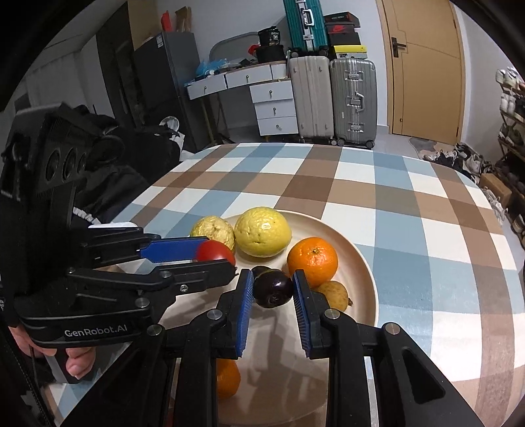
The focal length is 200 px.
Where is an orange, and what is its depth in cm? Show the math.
Location: (314, 255)
Opposite edges: (292, 248), (334, 274)
Apparent size = sqrt((334 - 292)^2 + (274 - 248)^2) = 49 px
True size: about 4.1 cm
Depth = focal length * true size / apparent size = 200 * 4.1 / 49 = 16.7 cm
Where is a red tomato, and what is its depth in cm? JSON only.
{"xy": [210, 249], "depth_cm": 16.0}
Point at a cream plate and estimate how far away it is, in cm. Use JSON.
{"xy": [283, 386], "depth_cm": 11.4}
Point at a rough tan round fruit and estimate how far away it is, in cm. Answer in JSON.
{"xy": [214, 227], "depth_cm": 18.7}
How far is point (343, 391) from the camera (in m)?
0.04
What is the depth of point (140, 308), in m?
0.08
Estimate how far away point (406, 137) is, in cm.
171.2
